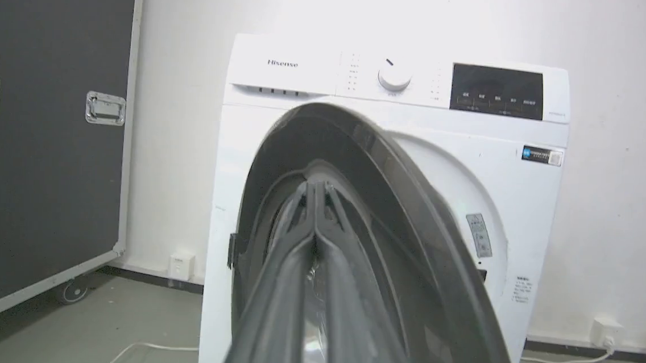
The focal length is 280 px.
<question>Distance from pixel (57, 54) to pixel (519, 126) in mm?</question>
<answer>1181</answer>
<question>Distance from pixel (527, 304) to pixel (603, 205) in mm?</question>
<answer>799</answer>
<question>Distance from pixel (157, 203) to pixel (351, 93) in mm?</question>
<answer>1021</answer>
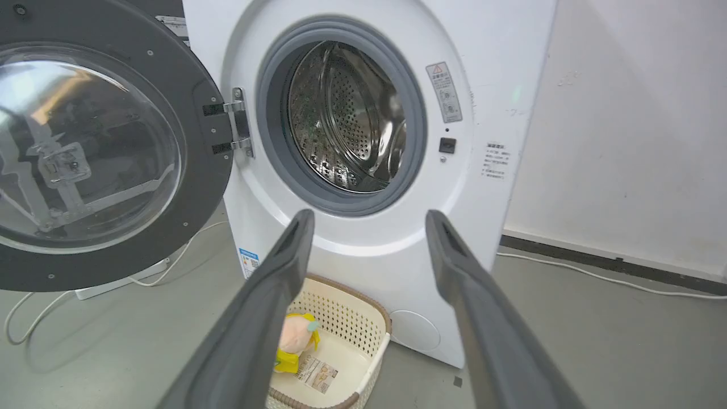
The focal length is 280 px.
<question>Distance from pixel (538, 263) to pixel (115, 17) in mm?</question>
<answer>1158</answer>
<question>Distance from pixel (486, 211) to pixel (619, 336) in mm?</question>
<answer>603</answer>
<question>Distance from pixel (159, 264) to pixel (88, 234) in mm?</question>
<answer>541</answer>
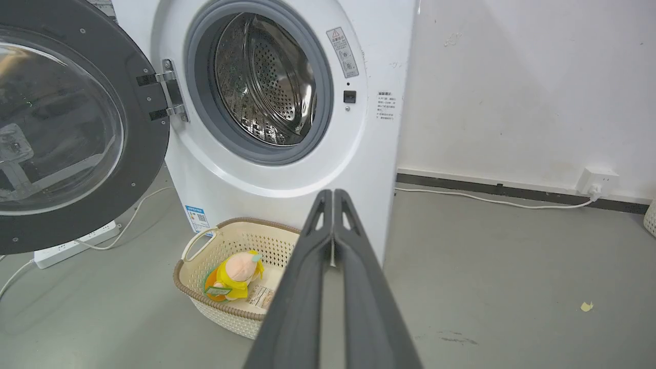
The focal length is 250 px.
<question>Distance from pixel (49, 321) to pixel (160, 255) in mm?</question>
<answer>290</answer>
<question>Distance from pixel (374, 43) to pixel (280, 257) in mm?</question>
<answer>553</answer>
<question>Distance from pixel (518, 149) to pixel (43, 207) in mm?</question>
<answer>1262</answer>
